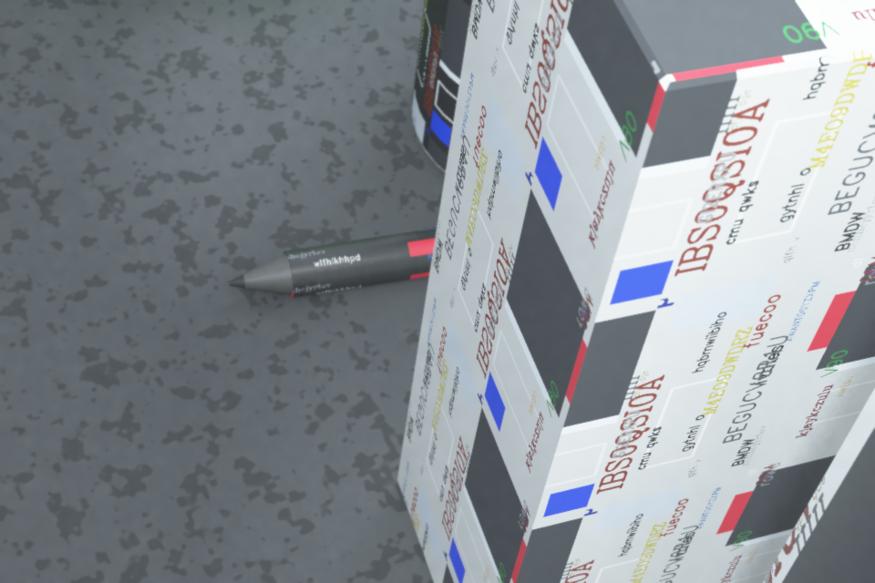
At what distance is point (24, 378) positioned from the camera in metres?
0.393

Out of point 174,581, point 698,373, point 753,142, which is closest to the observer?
point 753,142

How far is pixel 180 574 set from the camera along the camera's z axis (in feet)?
1.192

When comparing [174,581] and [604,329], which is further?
[174,581]

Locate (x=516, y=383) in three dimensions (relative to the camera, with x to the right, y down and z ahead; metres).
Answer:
(0.014, 0.017, 0.278)

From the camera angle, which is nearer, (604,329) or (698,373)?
(604,329)

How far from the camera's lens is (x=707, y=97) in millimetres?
200

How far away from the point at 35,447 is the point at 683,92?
0.234 meters

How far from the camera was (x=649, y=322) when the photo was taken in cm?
24.1

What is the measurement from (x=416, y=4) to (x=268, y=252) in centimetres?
11.6

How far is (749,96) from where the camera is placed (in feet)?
0.666

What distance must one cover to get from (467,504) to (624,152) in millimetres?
132

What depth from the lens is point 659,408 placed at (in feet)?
0.867

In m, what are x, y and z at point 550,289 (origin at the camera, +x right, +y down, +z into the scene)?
(0.019, 0.000, 0.252)

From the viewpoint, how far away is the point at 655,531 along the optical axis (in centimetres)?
30.5

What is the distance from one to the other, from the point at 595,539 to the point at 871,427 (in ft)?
0.329

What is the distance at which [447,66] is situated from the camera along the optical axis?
419 mm

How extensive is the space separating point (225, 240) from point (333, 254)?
35 millimetres

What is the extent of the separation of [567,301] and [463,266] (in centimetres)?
5.3

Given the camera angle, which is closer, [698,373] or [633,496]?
[698,373]

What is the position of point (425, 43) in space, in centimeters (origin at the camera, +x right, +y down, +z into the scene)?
(-0.3, -7.0, 43.0)

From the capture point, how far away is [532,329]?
0.264 m

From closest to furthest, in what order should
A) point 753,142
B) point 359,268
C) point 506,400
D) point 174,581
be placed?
1. point 753,142
2. point 506,400
3. point 174,581
4. point 359,268
